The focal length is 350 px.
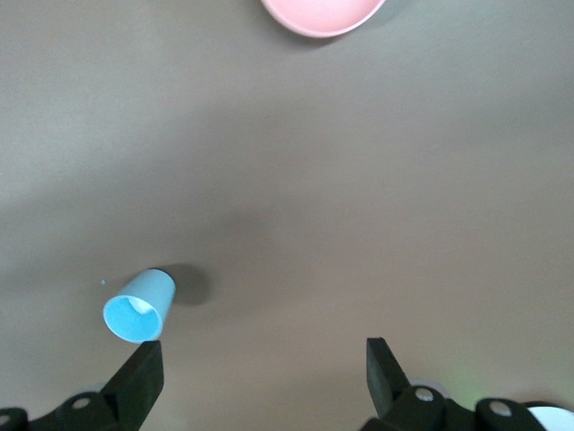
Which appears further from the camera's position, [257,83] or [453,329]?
[453,329]

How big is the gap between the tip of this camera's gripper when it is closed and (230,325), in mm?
412

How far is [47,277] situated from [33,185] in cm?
15.1

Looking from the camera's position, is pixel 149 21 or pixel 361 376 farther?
pixel 361 376

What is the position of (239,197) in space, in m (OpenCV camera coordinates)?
(-0.067, -0.026, 0.462)

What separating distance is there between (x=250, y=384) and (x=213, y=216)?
1.059ft

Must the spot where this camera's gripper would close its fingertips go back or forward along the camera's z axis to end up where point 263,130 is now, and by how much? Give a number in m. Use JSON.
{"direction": "forward", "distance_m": 0.261}

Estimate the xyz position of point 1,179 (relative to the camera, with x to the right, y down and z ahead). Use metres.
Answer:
(-0.391, -0.051, 0.467)

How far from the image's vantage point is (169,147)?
0.439 metres

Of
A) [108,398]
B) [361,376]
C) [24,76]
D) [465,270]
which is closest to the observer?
[108,398]

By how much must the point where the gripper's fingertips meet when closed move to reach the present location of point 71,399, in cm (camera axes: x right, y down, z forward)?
(-5.4, -0.5, -6.1)

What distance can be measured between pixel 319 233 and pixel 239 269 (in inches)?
5.15

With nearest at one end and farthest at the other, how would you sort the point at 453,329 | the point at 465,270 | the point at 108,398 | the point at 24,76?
1. the point at 108,398
2. the point at 24,76
3. the point at 465,270
4. the point at 453,329

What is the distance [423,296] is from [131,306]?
42.3 centimetres

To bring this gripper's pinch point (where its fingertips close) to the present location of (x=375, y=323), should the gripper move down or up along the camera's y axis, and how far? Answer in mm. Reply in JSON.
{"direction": "down", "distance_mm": 106}

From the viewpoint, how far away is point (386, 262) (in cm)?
49.0

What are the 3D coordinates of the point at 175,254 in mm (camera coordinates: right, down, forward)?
(-164, 54, 501)

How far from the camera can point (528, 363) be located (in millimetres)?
555

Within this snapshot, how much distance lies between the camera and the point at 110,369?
603 mm

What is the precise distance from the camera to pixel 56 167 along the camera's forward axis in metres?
0.455

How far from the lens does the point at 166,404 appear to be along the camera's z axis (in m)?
0.635

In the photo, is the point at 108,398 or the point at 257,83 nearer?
the point at 108,398

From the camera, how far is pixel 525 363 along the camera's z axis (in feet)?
1.821

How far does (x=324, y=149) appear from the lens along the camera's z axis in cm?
43.0

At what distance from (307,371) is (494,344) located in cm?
30.3

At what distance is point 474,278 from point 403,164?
0.207 meters

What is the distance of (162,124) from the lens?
42.7cm
